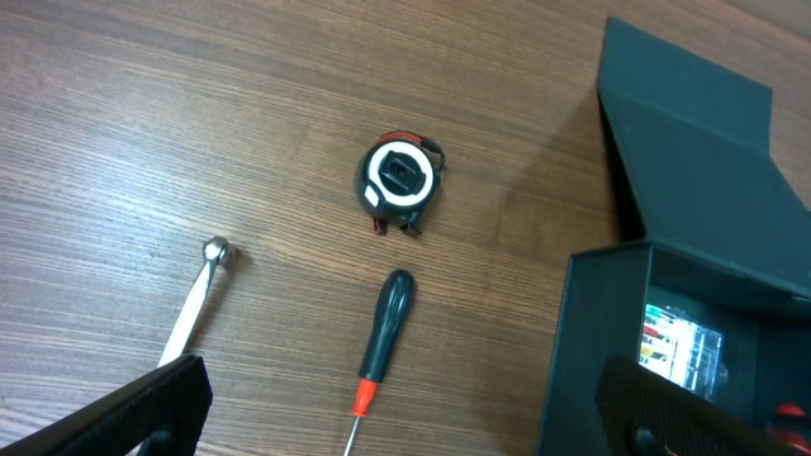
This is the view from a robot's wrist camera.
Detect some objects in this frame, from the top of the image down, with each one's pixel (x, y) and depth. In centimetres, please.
- tape measure: [399, 176], 27.6 cm
- dark green box: [724, 241], 28.5 cm
- green screwdriver: [395, 297], 27.8 cm
- clear plastic case: [673, 346], 33.9 cm

